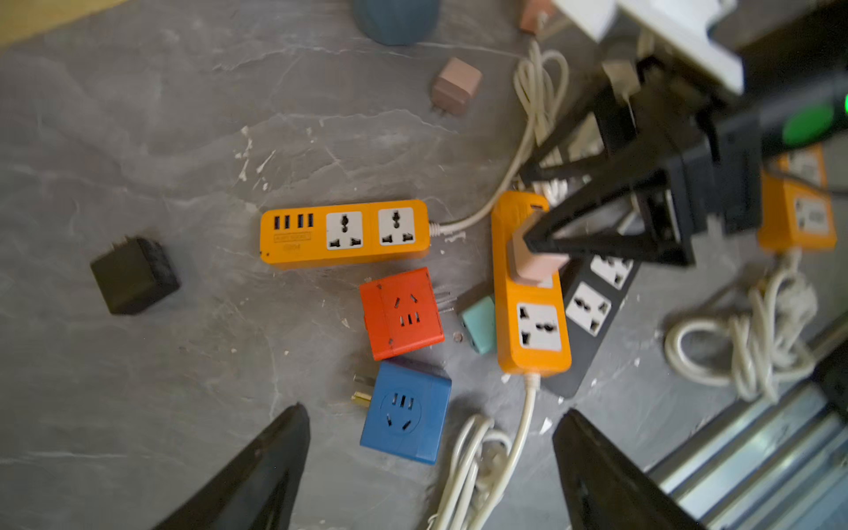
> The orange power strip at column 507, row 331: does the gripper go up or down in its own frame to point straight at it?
down
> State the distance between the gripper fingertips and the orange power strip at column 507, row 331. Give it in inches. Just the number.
5.4
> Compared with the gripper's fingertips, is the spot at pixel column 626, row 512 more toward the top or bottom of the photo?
bottom
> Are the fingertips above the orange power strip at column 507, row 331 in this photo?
no
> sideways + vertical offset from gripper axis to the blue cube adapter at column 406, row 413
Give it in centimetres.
left 1.5, then down 11.1
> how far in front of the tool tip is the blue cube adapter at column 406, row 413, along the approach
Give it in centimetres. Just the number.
8.7
